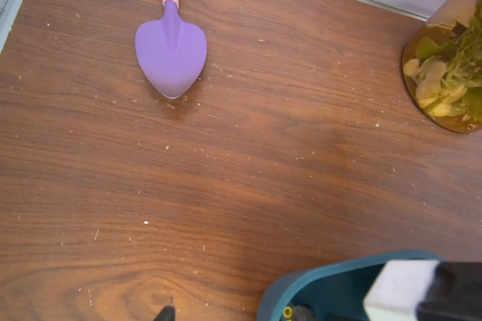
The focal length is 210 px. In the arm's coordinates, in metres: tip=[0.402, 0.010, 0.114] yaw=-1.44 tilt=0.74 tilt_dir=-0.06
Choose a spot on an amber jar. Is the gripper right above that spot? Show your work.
Amber jar: pixel (463, 71)
Where the gripper would land: (212, 281)
Offset right in the image ≈ 0.251 m
Offset up in the image ≈ 0.194 m
Image right, in the arm's axes = (cos(yaw), sin(yaw)) = (cos(-1.44), sin(-1.44)) = (0.130, -0.991)
Image up, in the arm's axes = (-sin(yaw), cos(yaw)) = (0.991, 0.130)
Move = offset right × image right + offset up × image up = 0.251 × (0.130, -0.991) + 0.194 × (0.991, 0.130) = (0.225, -0.224) m
New position = tip + move = (0.402, 0.010) + (0.225, -0.224) = (0.627, -0.214) m
Distance to move = √(0.225² + (-0.224)²) = 0.317 m
Lined up (within 0.02 m)? 0.317 ≥ 0.02, so no
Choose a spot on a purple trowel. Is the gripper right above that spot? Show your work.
Purple trowel: pixel (170, 56)
Where the gripper would land: (212, 281)
Offset right in the image ≈ -0.049 m
Offset up in the image ≈ 0.208 m
Image right, in the arm's axes = (cos(yaw), sin(yaw)) = (cos(-1.44), sin(-1.44)) = (0.130, -0.991)
Image up, in the arm's axes = (-sin(yaw), cos(yaw)) = (0.991, 0.130)
Move = offset right × image right + offset up × image up = -0.049 × (0.130, -0.991) + 0.208 × (0.991, 0.130) = (0.200, 0.076) m
New position = tip + move = (0.402, 0.010) + (0.200, 0.076) = (0.602, 0.086) m
Distance to move = √(0.200² + 0.076²) = 0.214 m
Lined up (within 0.02 m)? 0.214 ≥ 0.02, so no
